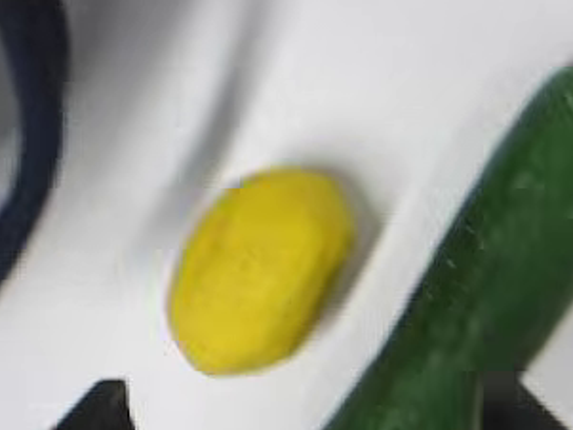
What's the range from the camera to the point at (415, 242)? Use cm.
29.0 cm
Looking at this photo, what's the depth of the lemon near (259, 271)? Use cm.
26.5 cm
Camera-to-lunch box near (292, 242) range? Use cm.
I can't tell, because I don't see any lunch box.
